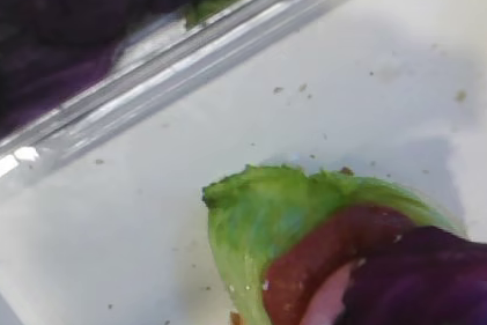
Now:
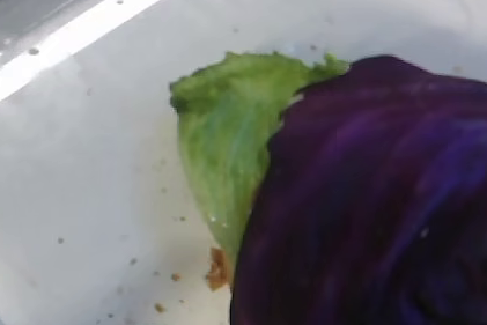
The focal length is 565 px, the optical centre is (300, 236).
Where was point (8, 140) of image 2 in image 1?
[74, 228]
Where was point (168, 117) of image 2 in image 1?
[198, 208]
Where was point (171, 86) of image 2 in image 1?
[204, 189]
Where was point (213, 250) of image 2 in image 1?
[232, 313]
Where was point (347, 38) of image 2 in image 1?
[338, 149]
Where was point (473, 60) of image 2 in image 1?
[438, 164]
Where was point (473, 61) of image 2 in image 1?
[438, 165]
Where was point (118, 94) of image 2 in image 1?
[161, 192]
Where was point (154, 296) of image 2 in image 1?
out of view
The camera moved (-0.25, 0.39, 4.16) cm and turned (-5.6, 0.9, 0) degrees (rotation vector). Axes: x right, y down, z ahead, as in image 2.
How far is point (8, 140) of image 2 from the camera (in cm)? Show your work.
Match in image 1: (74, 228)
Lens distortion: small
With the camera's turn undone = (74, 228) rotated by (5.6, -0.9, 0) degrees = (62, 172)
Shift in x = 62 − 8 = 54 px
Pixels from centre = 62 − 300 = -238 px
Depth = (focal length × move right − pixels from centre × move ahead) ÷ shift = (565 × (-0.25) − (-238) × 4.16) ÷ 54 = (-141.25 − (-990.08)) ÷ 54 = 848.83 ÷ 54 = 15.7 cm
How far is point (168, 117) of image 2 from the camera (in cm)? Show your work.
Match in image 1: (198, 208)
Lens distortion: small
With the camera's turn undone = (198, 208) rotated by (5.6, -0.9, 0) degrees = (188, 152)
Shift in y = 152 − 117 = 35 px
Pixels from centre = 152 − 236 = -84 px
Depth = (focal length × move down − pixels from centre × move ahead) ÷ shift = (565 × 0.39 − (-84) × 4.16) ÷ 35 = (220.35 − (-349.44)) ÷ 35 = 569.79 ÷ 35 = 16.3 cm
